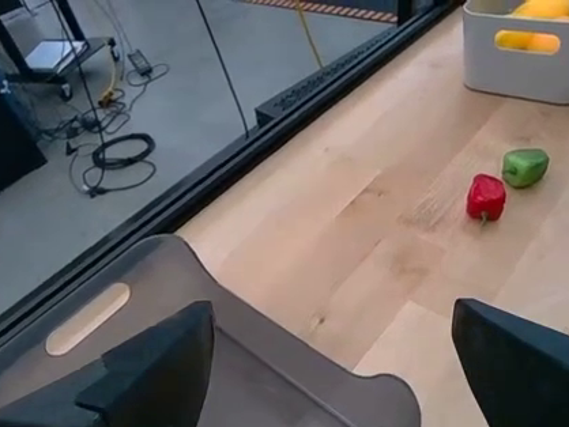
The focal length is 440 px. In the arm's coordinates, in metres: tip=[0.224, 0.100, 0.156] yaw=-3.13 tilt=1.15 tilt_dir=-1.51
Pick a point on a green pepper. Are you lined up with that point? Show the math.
Green pepper: pixel (524, 162)
Where the gripper would land if lowered straight down: below the picture
Error right in the picture ≈ 0.166 m
Error up in the picture ≈ 0.239 m
Picture right, in the arm's axes = (cos(yaw), sin(yaw)) = (cos(-3.13), sin(-3.13)) = (-1.000, -0.012)
Picture up, in the arm's axes = (-sin(yaw), cos(yaw)) = (0.012, -1.000)
Move = error right * picture right + error up * picture up = 0.166 * (-1.000, -0.012) + 0.239 * (0.012, -1.000) = (-0.163, -0.241) m
New position = tip + move = (0.224, 0.100) + (-0.163, -0.241) = (0.061, -0.141) m
Length of the move = sqrt((-0.163)^2 + (-0.241)^2) = 0.291 m
Lined up (within 0.02 m)? 0.291 >= 0.02, so no
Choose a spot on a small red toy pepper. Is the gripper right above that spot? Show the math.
Small red toy pepper: pixel (485, 199)
Where the gripper would land if lowered straight down: below the picture
Error right in the picture ≈ 0.123 m
Error up in the picture ≈ 0.203 m
Picture right, in the arm's axes = (cos(yaw), sin(yaw)) = (cos(-3.13), sin(-3.13)) = (-1.000, -0.012)
Picture up, in the arm's axes = (-sin(yaw), cos(yaw)) = (0.012, -1.000)
Move = error right * picture right + error up * picture up = 0.123 * (-1.000, -0.012) + 0.203 * (0.012, -1.000) = (-0.121, -0.204) m
New position = tip + move = (0.224, 0.100) + (-0.121, -0.204) = (0.103, -0.104) m
Length of the move = sqrt((-0.121)^2 + (-0.204)^2) = 0.237 m
Lined up (within 0.02 m)? 0.237 >= 0.02, so no
